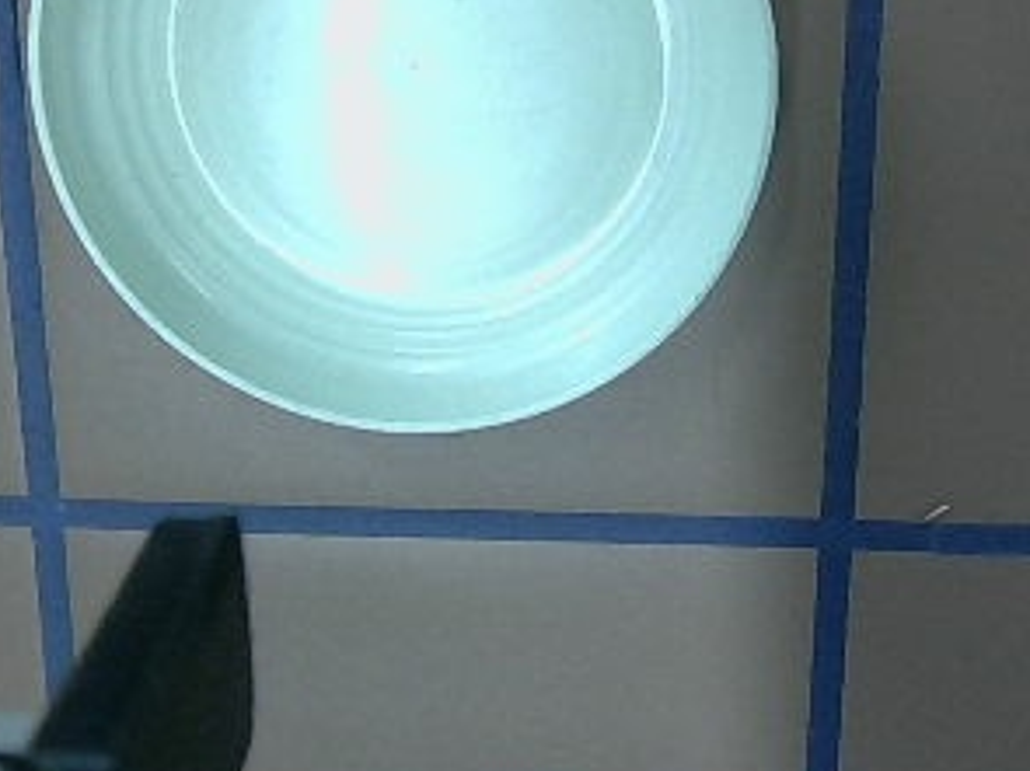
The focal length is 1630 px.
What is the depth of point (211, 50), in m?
0.45
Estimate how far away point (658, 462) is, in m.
0.48
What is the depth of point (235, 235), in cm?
45.6
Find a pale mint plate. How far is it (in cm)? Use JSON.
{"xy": [399, 64], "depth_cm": 44.5}
